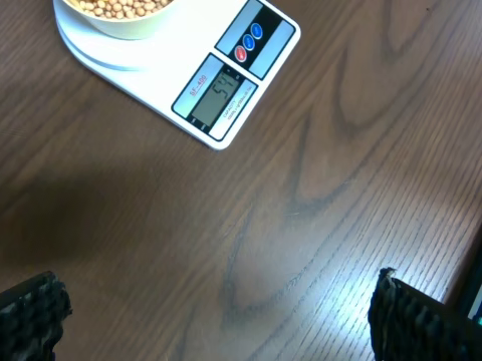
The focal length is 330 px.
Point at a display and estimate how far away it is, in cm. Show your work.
Position in the image: (213, 101)
Edge pixels: (200, 120), (231, 77)
Span in the image = sqrt((231 - 200)^2 + (120 - 77)^2) = 53 px
Physical span: about 5.1 cm
Distance from the camera = focal length * physical span / span in the image = 330 * 5.1 / 53 = 31.8 cm
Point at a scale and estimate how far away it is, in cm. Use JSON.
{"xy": [197, 71], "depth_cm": 30.1}
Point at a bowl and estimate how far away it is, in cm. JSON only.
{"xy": [129, 29], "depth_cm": 25.2}
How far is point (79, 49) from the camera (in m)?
0.29
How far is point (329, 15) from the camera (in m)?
0.34
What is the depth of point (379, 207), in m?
0.31
